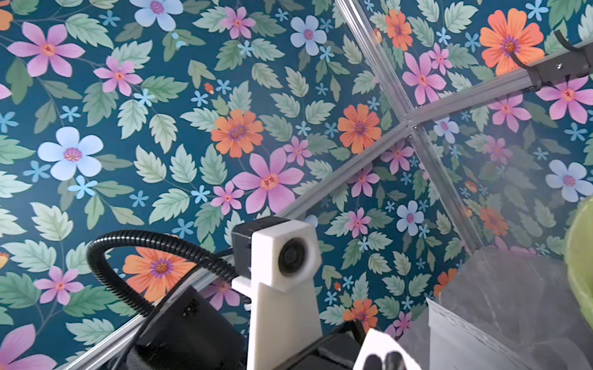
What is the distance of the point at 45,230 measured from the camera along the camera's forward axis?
0.687 meters

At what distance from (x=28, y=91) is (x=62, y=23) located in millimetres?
124

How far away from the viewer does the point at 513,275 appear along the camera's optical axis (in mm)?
692

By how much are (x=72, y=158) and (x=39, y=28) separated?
212 mm

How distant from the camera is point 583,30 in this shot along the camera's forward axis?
0.395 meters

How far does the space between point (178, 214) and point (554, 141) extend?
73.6 cm

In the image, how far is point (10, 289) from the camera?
673 mm

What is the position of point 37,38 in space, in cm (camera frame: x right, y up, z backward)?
(-42.5, 23.5, -69.1)

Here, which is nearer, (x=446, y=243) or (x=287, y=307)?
(x=287, y=307)

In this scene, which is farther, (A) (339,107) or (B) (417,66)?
(A) (339,107)

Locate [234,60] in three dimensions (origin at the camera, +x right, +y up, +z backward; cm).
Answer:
(-12.2, 25.0, -76.5)

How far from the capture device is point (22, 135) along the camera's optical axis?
26.86 inches

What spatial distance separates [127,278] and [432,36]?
0.732 meters

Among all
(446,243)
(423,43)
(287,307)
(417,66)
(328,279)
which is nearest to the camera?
(287,307)

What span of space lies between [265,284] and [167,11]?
695mm

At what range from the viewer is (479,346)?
0.317m

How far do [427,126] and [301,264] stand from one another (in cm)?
72.8

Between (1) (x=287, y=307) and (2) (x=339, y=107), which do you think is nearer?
(1) (x=287, y=307)

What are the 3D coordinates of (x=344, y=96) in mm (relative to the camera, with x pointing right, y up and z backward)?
(126, 207, -825)

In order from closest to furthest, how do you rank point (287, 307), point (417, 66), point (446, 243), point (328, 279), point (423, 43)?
point (287, 307) → point (423, 43) → point (417, 66) → point (328, 279) → point (446, 243)

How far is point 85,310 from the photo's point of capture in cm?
69.5

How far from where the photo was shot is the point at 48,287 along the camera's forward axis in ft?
2.245

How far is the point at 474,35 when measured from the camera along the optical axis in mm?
554
